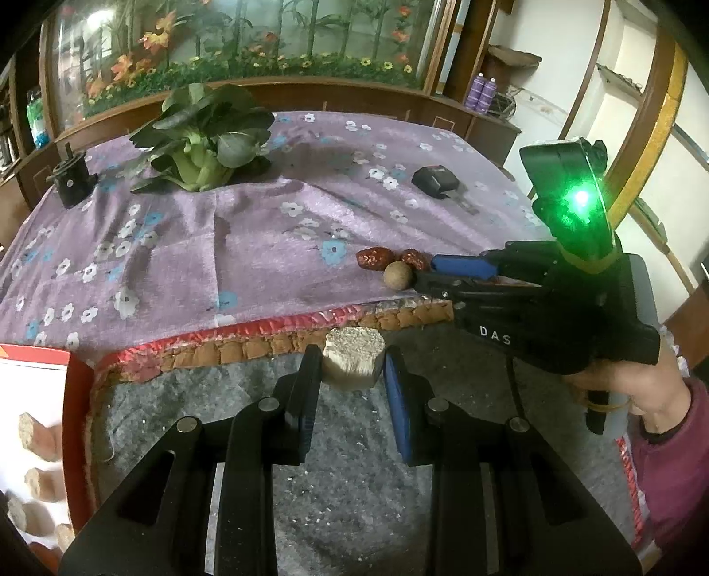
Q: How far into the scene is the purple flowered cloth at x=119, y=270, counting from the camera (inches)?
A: 6.7
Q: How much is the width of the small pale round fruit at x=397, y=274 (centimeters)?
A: 2.2
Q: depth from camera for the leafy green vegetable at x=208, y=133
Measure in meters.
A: 0.206
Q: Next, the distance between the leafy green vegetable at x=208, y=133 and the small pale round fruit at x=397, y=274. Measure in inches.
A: 8.8
